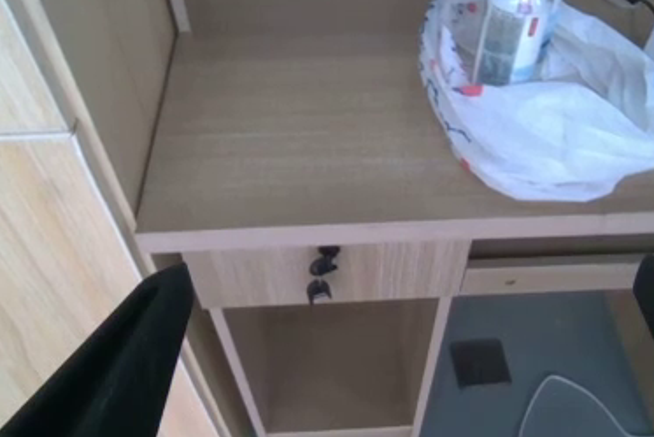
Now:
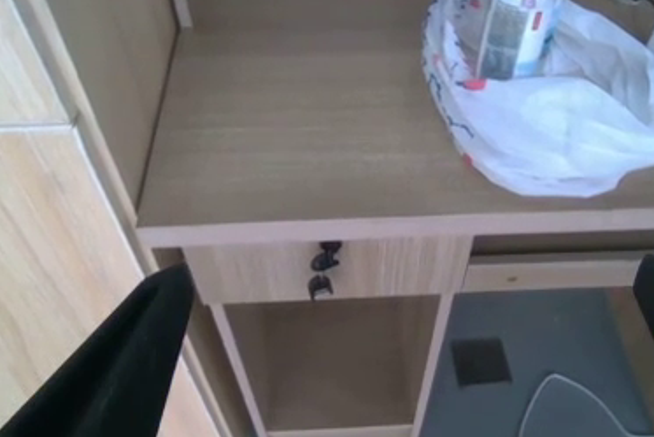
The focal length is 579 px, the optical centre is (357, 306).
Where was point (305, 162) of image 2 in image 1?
[303, 167]
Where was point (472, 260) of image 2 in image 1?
[470, 264]
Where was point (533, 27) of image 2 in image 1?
[530, 33]
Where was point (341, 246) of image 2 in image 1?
[339, 251]
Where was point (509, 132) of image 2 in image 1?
[506, 137]
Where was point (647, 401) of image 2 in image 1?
[647, 401]
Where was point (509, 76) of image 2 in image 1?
[506, 81]
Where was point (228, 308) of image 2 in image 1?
[227, 311]
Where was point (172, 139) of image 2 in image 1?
[171, 144]
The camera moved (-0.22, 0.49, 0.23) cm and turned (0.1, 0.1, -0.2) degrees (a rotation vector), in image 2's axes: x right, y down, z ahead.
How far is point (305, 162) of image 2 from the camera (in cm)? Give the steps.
In image 1: (303, 167)
Lens distortion: small
Corrected for the turn = (303, 167) rotated by (-0.1, -0.1, 0.2) degrees = (302, 168)
Disparity in y = 168 - 162 = 6 px, too small to triangulate
Estimated depth ≈ 54.7 cm
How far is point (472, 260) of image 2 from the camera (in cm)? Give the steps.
In image 1: (470, 264)
Lens distortion: small
Corrected for the turn = (470, 264) rotated by (-0.1, -0.1, 0.2) degrees = (469, 265)
Disparity in y = 265 - 260 = 5 px, too small to triangulate
Estimated depth ≈ 59.7 cm
